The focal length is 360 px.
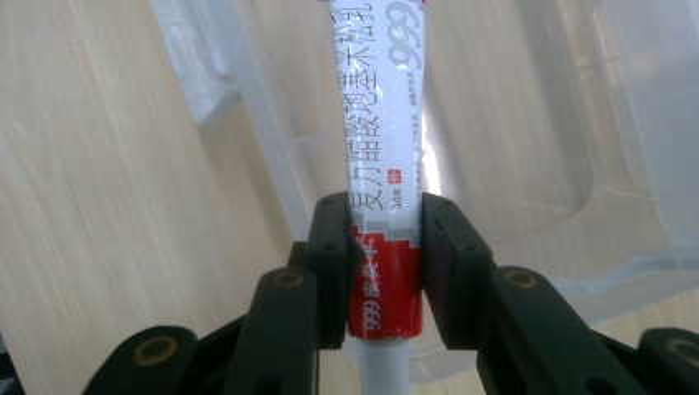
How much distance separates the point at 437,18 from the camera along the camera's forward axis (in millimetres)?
221

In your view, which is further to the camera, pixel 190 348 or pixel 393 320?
pixel 393 320

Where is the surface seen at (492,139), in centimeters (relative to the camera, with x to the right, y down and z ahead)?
(9.3, -3.8, 23.0)

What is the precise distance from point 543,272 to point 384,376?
194 millimetres

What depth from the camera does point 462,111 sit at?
22.7 centimetres

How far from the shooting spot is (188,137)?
0.221m

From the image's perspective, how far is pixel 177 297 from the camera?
23.1cm

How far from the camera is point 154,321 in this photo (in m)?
0.232

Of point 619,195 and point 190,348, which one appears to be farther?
point 619,195

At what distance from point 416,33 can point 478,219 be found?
0.176 m

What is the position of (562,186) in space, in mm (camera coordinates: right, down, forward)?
(143, -8, 236)

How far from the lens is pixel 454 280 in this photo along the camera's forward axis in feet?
0.251

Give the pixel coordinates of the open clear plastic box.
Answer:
[528, 148]

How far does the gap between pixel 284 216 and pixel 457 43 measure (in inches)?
6.06

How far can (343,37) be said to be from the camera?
83 mm

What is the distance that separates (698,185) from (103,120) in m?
0.390

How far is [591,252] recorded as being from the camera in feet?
0.796
